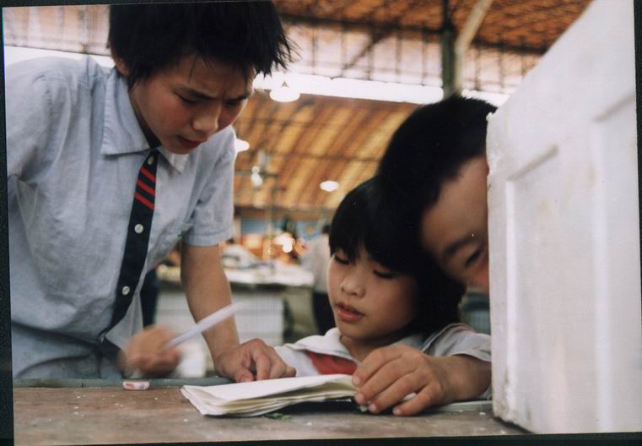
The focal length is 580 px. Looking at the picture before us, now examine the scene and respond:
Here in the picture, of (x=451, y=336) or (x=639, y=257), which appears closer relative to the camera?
(x=639, y=257)

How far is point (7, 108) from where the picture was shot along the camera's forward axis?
1.08 meters

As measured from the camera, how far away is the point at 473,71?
46.5 inches

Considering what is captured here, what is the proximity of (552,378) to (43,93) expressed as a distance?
97cm

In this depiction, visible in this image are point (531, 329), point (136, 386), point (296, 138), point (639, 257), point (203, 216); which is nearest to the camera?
point (639, 257)

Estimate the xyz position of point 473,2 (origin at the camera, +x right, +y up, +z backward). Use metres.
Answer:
(0.32, 0.47, -1.22)

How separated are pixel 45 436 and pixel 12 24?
2.78ft

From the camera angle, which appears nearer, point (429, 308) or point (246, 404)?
point (246, 404)

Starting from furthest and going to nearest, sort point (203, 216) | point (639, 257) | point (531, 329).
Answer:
point (203, 216) > point (531, 329) > point (639, 257)

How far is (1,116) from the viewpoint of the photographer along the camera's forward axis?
46.6 inches

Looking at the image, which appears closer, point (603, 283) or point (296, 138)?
point (603, 283)

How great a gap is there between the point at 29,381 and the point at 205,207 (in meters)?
0.48

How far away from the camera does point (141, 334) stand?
1.22m

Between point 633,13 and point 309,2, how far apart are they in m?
0.69

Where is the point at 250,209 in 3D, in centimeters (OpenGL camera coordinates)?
(-17, 3, -143)

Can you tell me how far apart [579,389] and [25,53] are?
1.15m

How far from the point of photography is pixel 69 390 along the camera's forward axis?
989 mm

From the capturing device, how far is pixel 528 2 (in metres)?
1.17

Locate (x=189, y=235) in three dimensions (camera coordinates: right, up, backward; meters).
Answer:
(-0.29, -0.03, -1.29)

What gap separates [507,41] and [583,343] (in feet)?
2.27

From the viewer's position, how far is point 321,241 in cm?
136

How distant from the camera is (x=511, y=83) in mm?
1081

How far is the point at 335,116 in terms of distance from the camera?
1.40 metres
